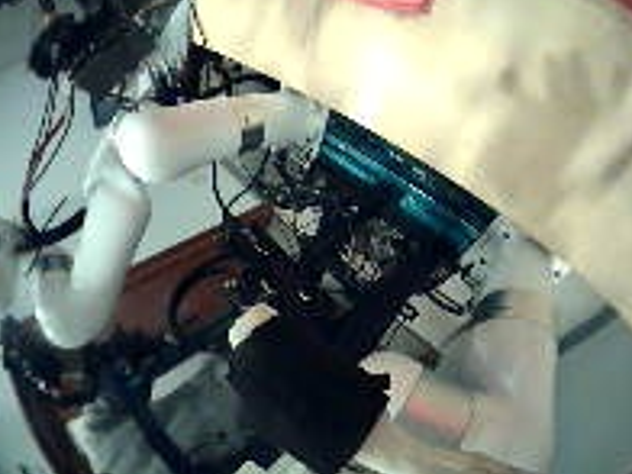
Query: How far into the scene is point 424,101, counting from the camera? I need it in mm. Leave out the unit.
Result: 245
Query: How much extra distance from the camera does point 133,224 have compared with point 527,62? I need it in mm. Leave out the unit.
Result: 156
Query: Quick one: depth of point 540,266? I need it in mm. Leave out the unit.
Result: 215
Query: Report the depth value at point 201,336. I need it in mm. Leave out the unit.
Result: 585
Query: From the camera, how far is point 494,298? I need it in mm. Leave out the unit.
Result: 213
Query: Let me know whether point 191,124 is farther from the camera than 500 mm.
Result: No.
